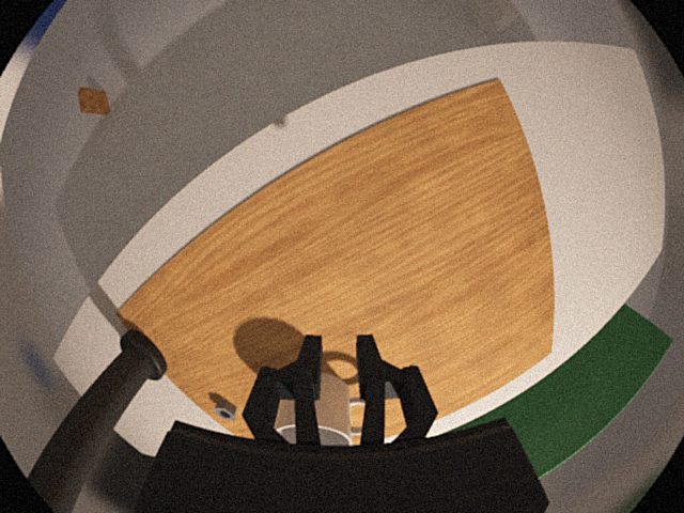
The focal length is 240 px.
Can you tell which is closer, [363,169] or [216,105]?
[363,169]

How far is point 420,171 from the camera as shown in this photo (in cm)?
19.0

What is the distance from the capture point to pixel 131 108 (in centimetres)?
84.4

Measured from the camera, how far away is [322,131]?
0.596 feet

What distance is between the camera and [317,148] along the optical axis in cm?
18.6

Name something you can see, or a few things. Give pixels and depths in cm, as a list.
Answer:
- mug (327, 414): 20.8 cm
- nut (228, 407): 28.0 cm

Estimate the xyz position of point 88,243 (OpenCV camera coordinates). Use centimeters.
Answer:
(-197.8, -10.4, 111.2)

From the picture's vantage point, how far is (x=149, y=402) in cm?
32.2

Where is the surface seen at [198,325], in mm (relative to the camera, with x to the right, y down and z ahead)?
(-171, 82, 243)

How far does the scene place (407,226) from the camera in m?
0.206

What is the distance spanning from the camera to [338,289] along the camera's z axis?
0.226m

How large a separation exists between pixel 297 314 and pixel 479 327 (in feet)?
0.690

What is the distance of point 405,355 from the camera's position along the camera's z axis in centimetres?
25.5

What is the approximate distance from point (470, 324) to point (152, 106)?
5.412 feet

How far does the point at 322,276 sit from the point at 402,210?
0.094 metres

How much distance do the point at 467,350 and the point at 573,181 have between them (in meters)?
0.256

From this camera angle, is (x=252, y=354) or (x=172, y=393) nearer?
(x=252, y=354)
